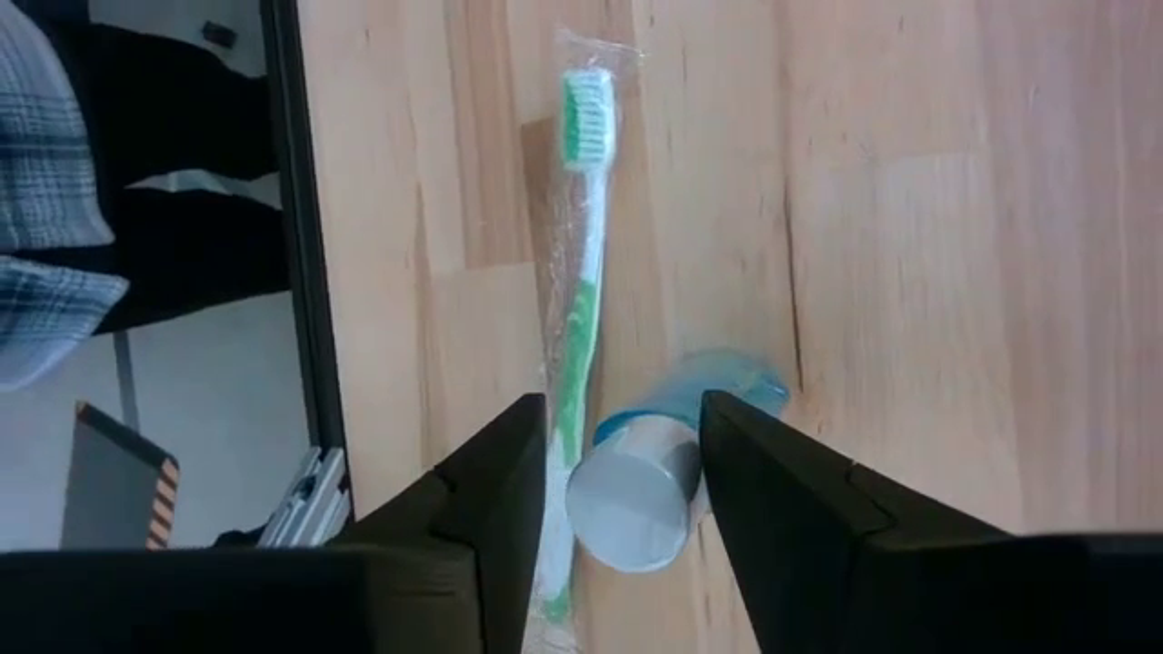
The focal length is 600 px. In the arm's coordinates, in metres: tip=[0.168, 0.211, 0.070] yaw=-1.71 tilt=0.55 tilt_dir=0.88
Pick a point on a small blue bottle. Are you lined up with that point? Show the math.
Small blue bottle: pixel (649, 476)
Where the gripper would land: (635, 425)
Offset right in the image ≈ 0.006 m
Offset up in the image ≈ -0.007 m
Image right, in the arm's axes = (cos(yaw), sin(yaw)) = (cos(-1.71), sin(-1.71)) = (-0.139, -0.990)
Image up, in the arm's axes = (-sin(yaw), cos(yaw)) = (0.990, -0.139)
Move = offset right × image right + offset up × image up = 0.006 × (-0.139, -0.990) + (-0.007) × (0.990, -0.139) = (-0.008, -0.005) m
Goal = tip + move = (0.168, 0.211) + (-0.008, -0.005) = (0.160, 0.206) m
Length of the move = √((-0.008)² + (-0.005)²) = 0.009 m
Lined up (within 0.02 m)? 0.009 < 0.02, so yes
